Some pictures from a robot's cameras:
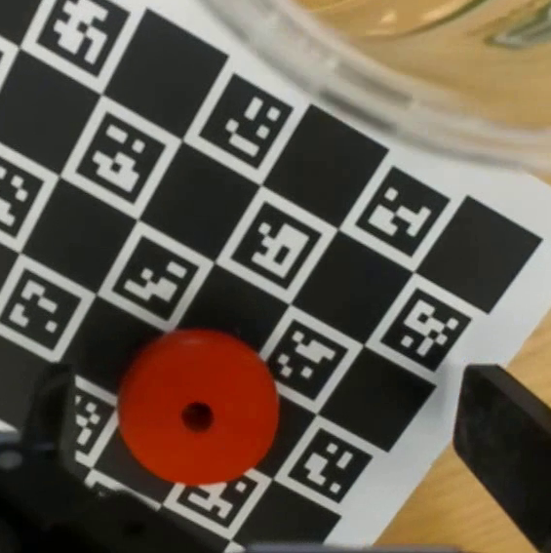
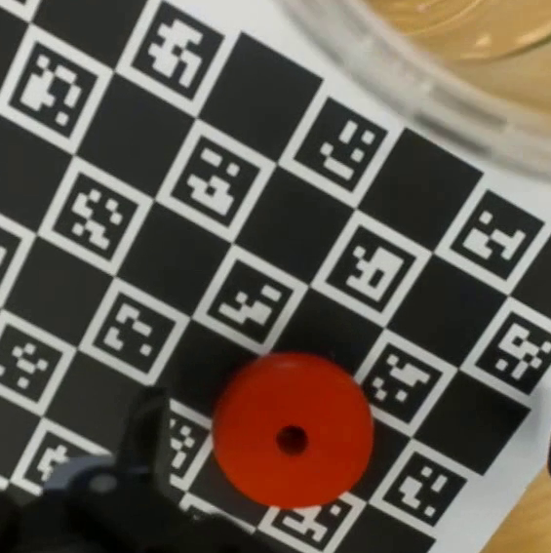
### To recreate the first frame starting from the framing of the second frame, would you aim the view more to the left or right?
Right

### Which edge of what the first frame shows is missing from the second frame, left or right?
Right

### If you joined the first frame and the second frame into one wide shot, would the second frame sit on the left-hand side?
Yes

